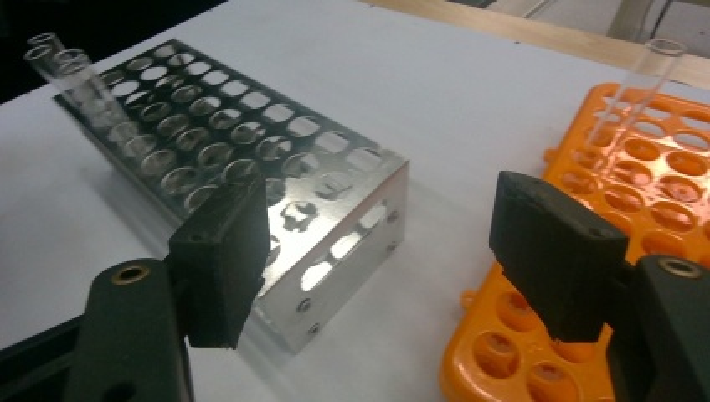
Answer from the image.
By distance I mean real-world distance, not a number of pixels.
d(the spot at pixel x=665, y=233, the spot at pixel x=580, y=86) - 0.209 m.
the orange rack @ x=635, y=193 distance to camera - 0.195 m.
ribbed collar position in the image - Not in this picture.
